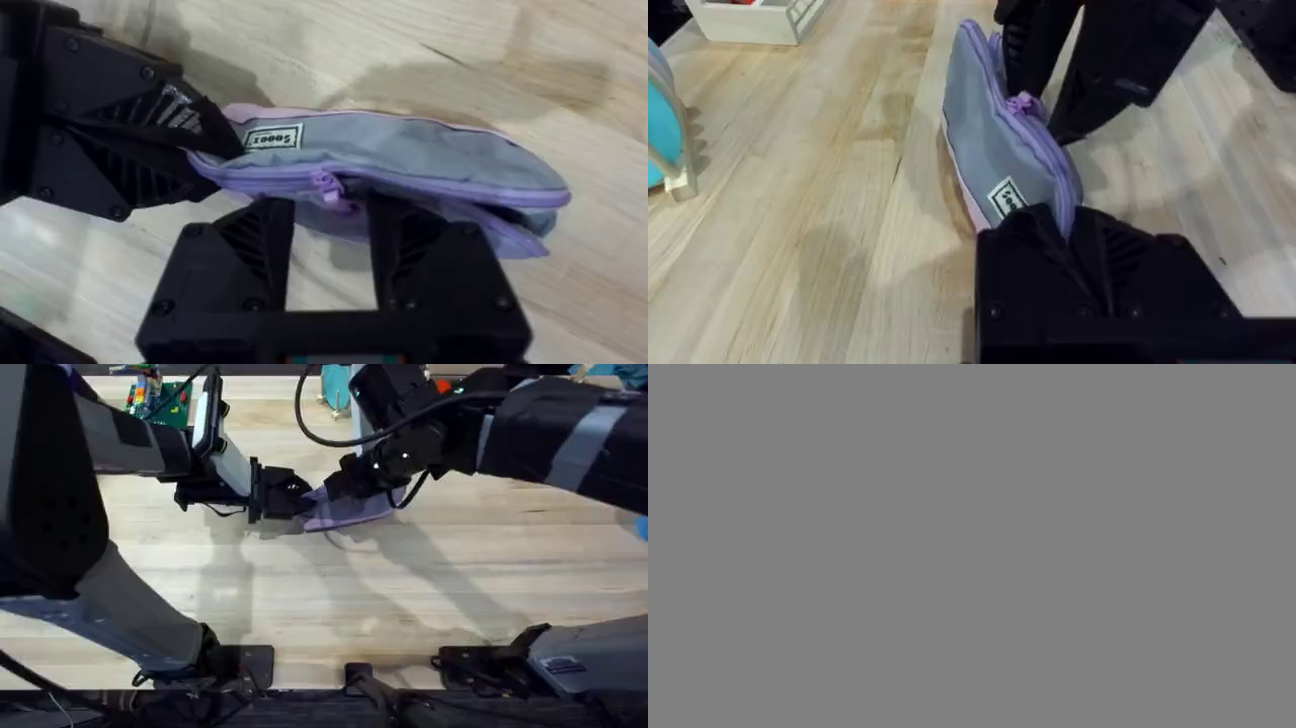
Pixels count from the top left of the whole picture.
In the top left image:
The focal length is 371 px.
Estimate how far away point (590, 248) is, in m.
0.26
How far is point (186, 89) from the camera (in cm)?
19.1
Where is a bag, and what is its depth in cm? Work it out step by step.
Position in the image: (405, 162)
Endpoints: (187, 155), (568, 201)
Apparent size = sqrt((568 - 187)^2 + (201 - 155)^2) = 384 px
Physical size: about 20.3 cm
Depth = focal length * physical size / apparent size = 371 * 20.3 / 384 = 19.6 cm
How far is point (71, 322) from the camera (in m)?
0.35
